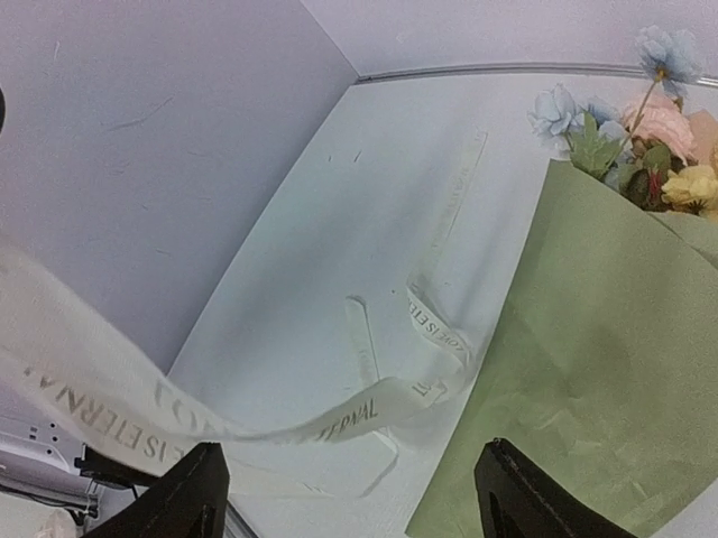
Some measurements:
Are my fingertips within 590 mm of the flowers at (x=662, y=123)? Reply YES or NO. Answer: YES
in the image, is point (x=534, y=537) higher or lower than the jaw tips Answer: lower
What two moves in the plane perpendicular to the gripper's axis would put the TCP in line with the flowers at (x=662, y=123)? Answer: right 279 mm, up 93 mm
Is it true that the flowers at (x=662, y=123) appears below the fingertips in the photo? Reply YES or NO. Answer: NO
